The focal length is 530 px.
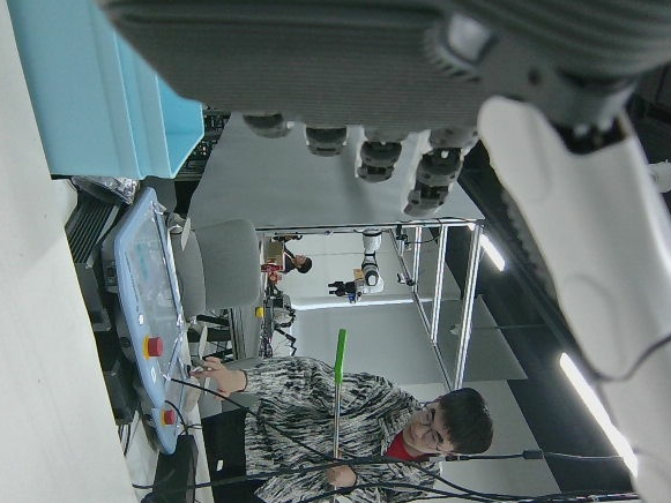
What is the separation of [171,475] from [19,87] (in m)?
0.845

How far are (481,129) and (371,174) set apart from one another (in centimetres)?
13.2

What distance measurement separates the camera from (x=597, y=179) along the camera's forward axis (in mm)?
75

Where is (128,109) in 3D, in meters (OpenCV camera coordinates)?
(-0.201, -0.139, 0.518)

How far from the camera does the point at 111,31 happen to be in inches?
19.07

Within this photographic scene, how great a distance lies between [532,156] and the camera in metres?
0.079

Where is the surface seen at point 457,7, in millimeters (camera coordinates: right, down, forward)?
(15, -30, 65)

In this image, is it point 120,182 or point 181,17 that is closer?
point 181,17

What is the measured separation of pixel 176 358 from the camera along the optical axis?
926 mm

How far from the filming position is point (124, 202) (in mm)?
792

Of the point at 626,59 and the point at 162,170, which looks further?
the point at 162,170

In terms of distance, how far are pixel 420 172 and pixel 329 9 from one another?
145 mm

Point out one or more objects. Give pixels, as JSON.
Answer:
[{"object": "seated person", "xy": [348, 414]}]

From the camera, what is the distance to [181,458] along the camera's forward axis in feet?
3.796

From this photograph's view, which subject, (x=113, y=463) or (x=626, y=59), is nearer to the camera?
(x=626, y=59)

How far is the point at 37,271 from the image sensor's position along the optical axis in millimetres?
501

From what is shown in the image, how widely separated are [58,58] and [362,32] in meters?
0.515

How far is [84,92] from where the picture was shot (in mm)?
507
